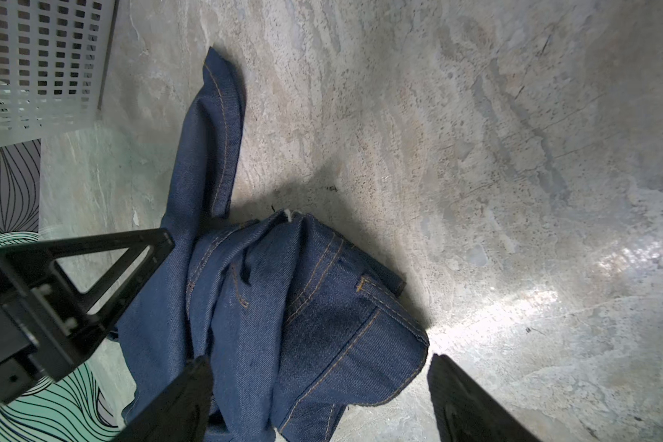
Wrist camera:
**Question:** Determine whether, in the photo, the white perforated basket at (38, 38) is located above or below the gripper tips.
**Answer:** above

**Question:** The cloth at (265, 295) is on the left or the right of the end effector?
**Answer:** left

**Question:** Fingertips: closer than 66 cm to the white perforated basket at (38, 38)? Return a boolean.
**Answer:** true

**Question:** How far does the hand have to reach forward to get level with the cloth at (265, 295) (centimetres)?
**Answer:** 7

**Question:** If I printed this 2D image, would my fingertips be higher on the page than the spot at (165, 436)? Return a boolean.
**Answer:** true

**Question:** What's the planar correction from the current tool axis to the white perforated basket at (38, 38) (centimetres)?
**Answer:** 25 left, then 12 up

